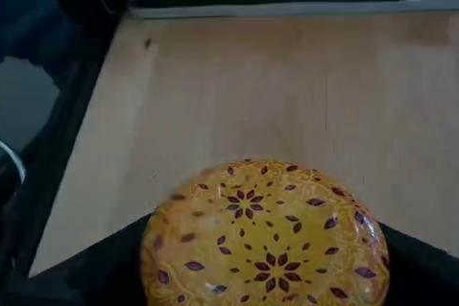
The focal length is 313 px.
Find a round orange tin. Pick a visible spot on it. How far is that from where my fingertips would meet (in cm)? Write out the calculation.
Where the fingertips would meet: at (253, 227), depth: about 10.9 cm
Round orange tin: at (264, 252), depth: about 7.1 cm
Ahead = object depth - fingertip depth = 7.1 - 10.9 = -3.8 cm
Right of the fingertips: about -0.1 cm
Down from the fingertips: about -0.1 cm
Straight-line distance = sqrt(ahead^2 + right^2 + down^2) = sqrt((-3.8)^2 + (-0.1)^2 + (-0.1)^2) = 3.8 cm
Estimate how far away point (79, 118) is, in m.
0.184
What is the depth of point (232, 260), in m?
0.070
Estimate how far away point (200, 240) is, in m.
0.073
